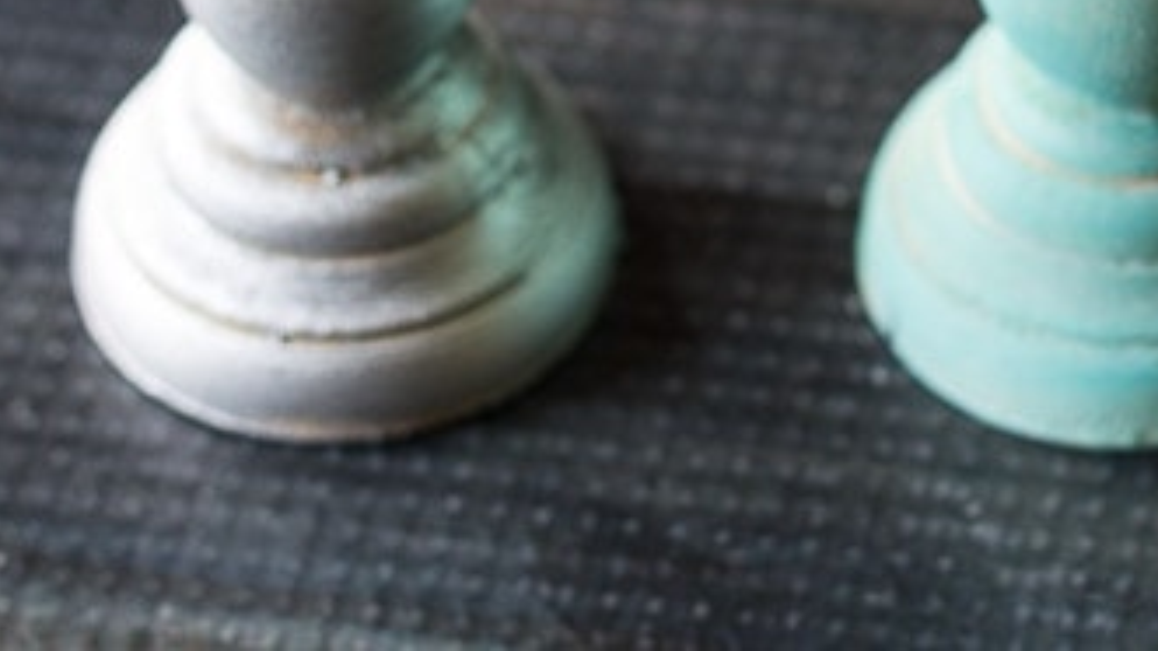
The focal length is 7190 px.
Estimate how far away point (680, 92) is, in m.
0.475
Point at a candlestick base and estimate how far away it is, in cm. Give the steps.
Pixel: (344, 243)
Edges: (71, 264), (617, 229)
Apparent size = sqrt((617 - 71)^2 + (264 - 229)^2) = 547 px
Actual size: about 3.4 cm
Distance = focal length * actual size / apparent size = 7190 * 3.4 / 547 = 44.7 cm
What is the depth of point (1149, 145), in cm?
44.7
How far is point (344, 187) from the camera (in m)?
0.448
